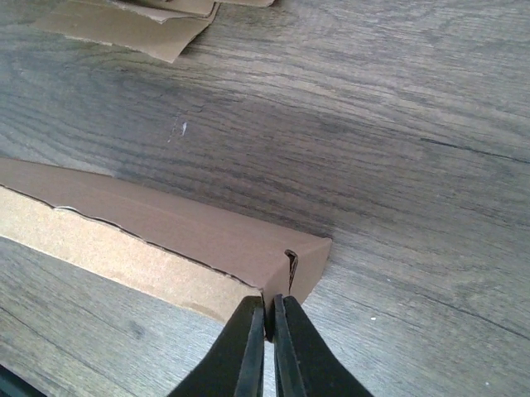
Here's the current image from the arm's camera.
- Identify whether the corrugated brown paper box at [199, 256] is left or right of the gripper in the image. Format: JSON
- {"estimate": "left"}
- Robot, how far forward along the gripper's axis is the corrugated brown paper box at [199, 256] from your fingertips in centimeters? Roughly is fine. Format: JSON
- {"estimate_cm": 2}
